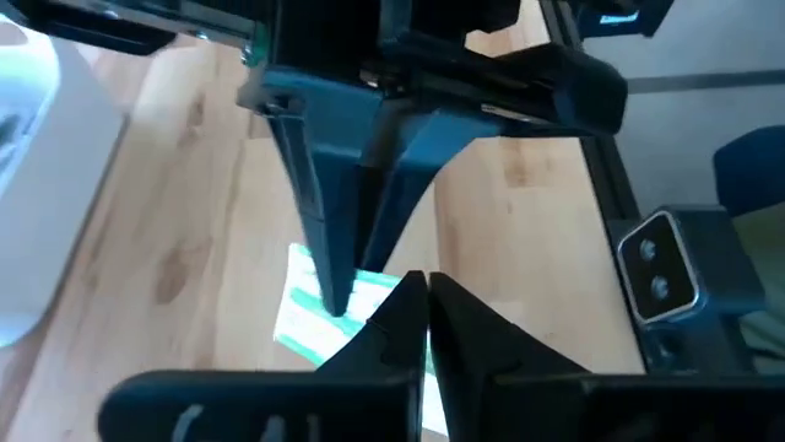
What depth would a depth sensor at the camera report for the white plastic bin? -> approximately 23.2 centimetres
